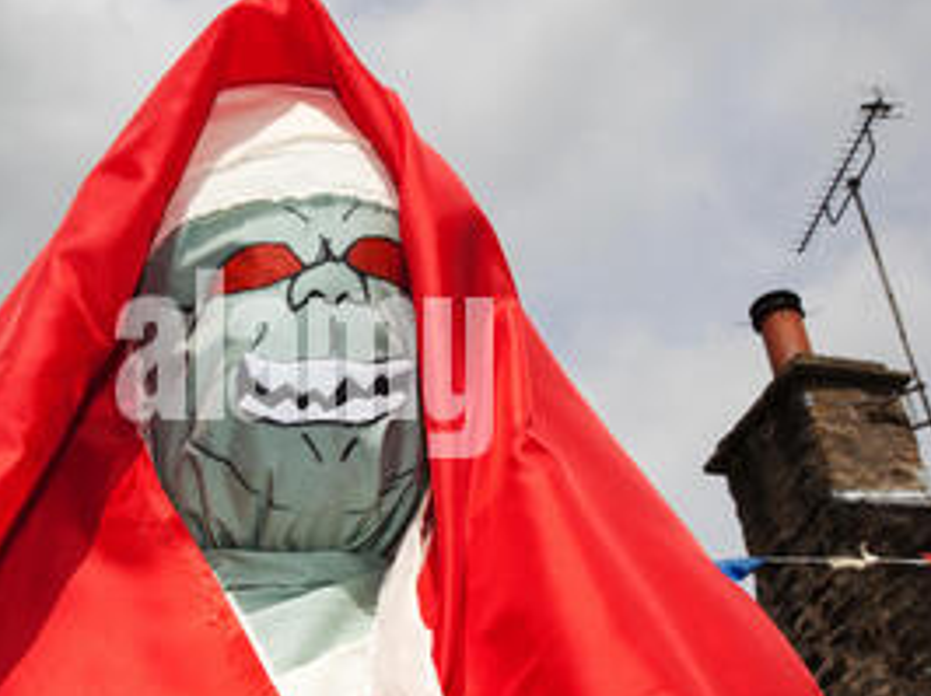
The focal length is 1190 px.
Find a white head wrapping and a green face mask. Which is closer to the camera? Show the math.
White head wrapping: pixel (274, 155), depth ≈ 109.0 cm
Green face mask: pixel (292, 379), depth ≈ 95.1 cm
Comparison: 95.1 < 109.0
Closer: green face mask
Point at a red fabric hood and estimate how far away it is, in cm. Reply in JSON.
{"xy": [145, 673], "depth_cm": 81.1}
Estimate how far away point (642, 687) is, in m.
0.76
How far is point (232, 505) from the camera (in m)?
0.97
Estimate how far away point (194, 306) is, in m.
1.02
